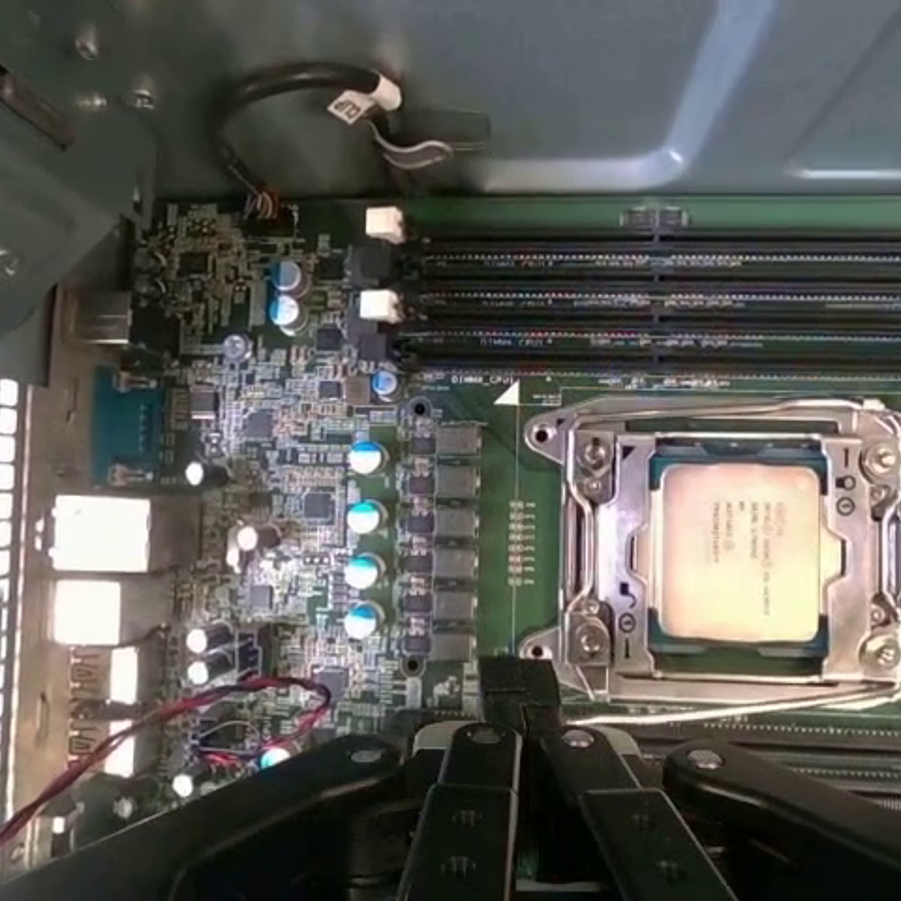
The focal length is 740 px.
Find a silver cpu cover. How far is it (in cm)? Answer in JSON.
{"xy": [729, 526], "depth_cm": 17.7}
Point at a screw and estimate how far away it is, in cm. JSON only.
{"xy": [704, 759], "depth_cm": 10.4}
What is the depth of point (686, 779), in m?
0.104
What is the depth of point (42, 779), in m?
0.171
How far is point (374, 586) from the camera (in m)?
0.190
